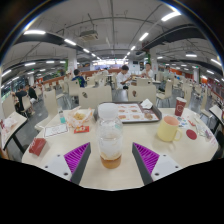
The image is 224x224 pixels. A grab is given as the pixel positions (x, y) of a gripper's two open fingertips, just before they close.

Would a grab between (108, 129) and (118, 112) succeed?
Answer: Yes

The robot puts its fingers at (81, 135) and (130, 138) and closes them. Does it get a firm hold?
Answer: No

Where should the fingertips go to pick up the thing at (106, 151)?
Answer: [[89, 119], [128, 120]]

